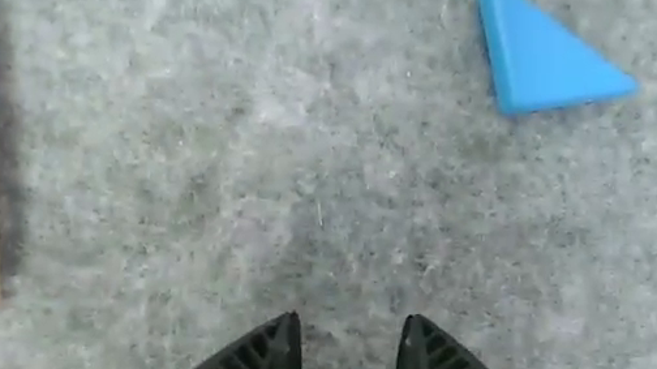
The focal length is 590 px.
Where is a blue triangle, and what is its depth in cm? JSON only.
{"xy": [544, 54], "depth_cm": 14.6}
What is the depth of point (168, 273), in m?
0.138
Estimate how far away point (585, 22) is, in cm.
15.6
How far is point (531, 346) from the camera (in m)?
0.148
